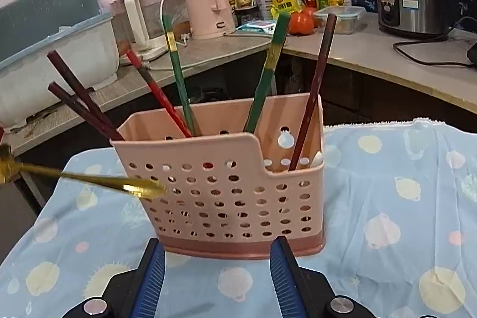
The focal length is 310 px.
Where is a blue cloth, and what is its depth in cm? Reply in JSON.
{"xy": [436, 226], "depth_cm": 27.4}
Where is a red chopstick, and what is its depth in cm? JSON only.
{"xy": [333, 18], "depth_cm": 23.2}
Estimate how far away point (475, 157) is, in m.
0.314
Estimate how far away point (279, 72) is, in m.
0.965
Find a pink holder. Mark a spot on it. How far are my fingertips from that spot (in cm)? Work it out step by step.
Where the fingertips would meet: at (220, 257), depth ≈ 12.9 cm
Pink holder: at (233, 197), depth ≈ 27.0 cm
Forward = object depth − fingertip depth = 27.0 − 12.9 = 14.1 cm
Right of the fingertips ≈ 1.3 cm
Down from the fingertips ≈ -1.4 cm
Straight-line distance = √(forward² + right² + down²) = √(14.1² + 1.3² + (-1.4)²) = 14.2 cm
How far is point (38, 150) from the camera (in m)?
0.652
